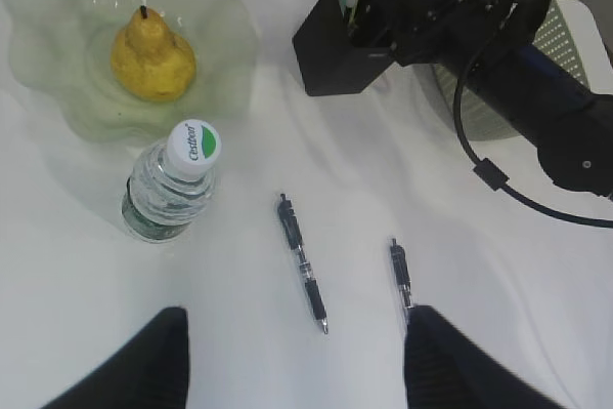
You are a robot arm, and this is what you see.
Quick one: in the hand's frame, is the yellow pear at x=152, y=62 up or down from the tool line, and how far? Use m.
up 0.035 m

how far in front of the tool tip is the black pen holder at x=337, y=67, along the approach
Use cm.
42.9 cm

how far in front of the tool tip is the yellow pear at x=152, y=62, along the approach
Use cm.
35.4 cm

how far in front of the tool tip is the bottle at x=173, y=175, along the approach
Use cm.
20.9 cm

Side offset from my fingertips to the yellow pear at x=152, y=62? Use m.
left 0.123 m

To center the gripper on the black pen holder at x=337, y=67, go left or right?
right

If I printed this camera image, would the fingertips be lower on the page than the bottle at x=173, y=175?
yes

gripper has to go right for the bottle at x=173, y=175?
no

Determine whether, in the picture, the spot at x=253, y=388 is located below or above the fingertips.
below

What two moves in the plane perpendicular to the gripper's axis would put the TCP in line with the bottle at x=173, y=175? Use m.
left 0.079 m, down 0.023 m

